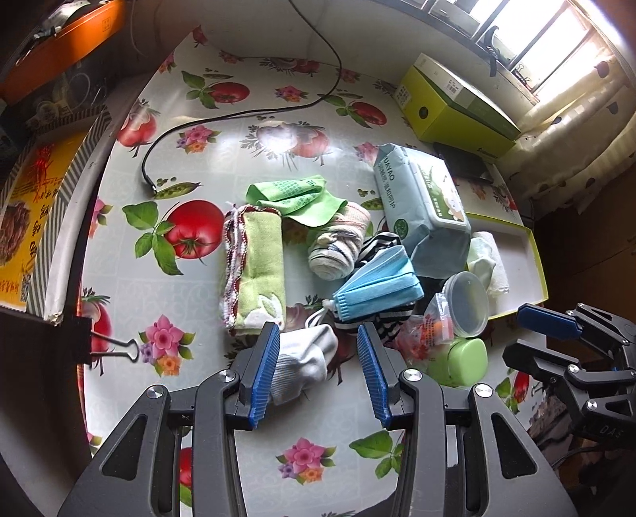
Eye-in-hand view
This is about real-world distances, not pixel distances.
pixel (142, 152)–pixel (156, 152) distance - 2.0 centimetres
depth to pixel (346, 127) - 33.9 centimetres
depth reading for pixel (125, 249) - 20.0 centimetres
